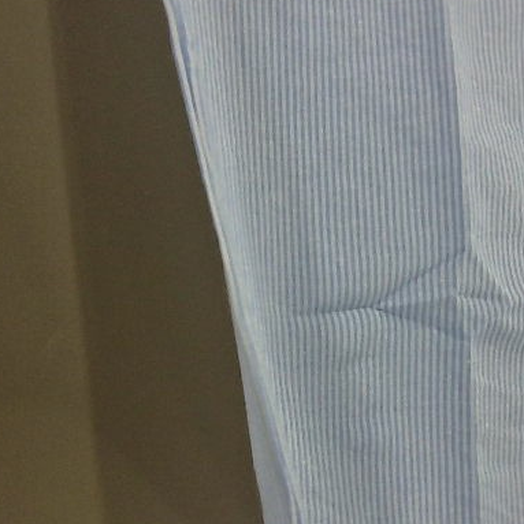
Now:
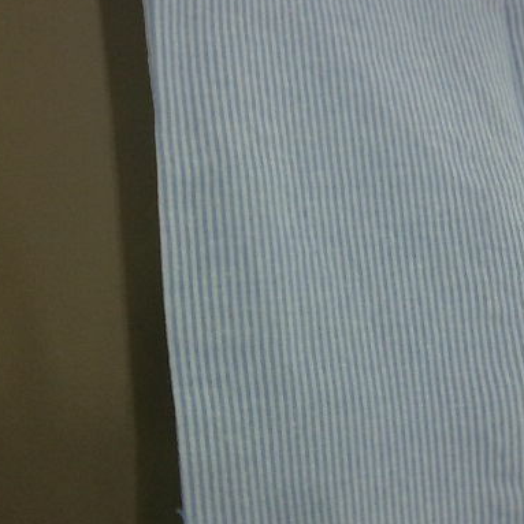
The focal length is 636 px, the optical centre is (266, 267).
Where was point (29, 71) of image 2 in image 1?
out of view
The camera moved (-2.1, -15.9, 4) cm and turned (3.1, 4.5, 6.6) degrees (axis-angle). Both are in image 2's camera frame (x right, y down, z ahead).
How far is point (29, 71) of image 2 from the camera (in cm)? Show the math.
In image 1: out of view, so can't triangulate
Estimated depth ≈ 17.5 cm
